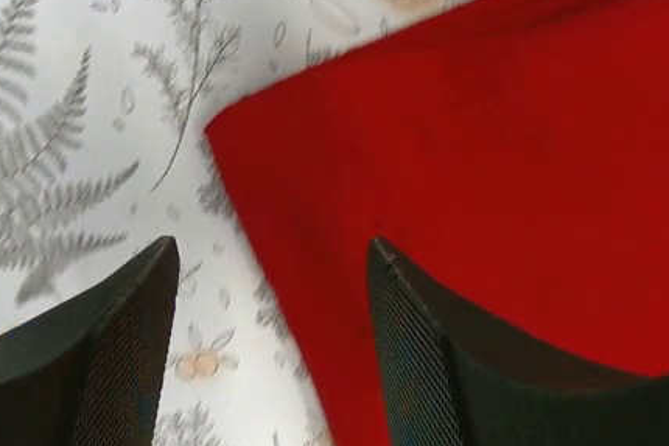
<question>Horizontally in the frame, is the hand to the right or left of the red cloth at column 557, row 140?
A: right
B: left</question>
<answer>B: left</answer>
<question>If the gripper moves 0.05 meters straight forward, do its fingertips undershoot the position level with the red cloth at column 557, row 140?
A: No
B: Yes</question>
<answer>B: Yes</answer>
